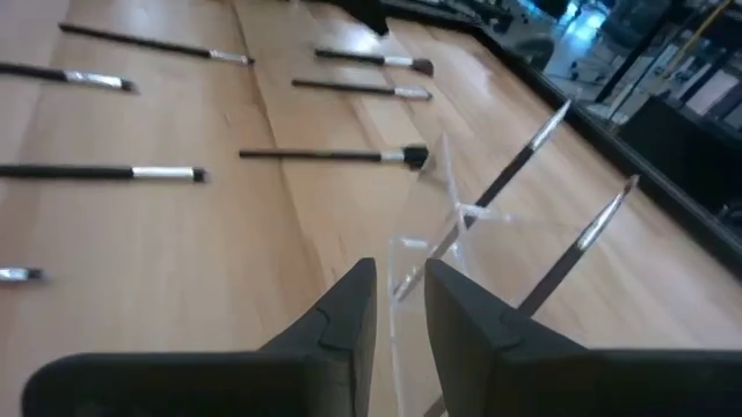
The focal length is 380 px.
how much do we translate the arm in the plane perpendicular to the gripper's axis to target the silver ferrule at column 78, row 77
Measure in inches. A rough figure will do. Leave out the unit. Positive means left and up. (+8, +2)
tcp to the makeup brush at column 419, row 64 along the approach axis, how far
Measure in inches. A rough figure will do. Leave out the unit. 15
how far till the fingertips are even with the silver ferrule at column 78, row 77
Measure in inches. A rough figure will do. Leave out the unit. 7
By how much, and which way, is the makeup brush at column 419, row 64 off to the side of the gripper in inches? A rough figure will do. Leave out the unit. Count left as positive. -2
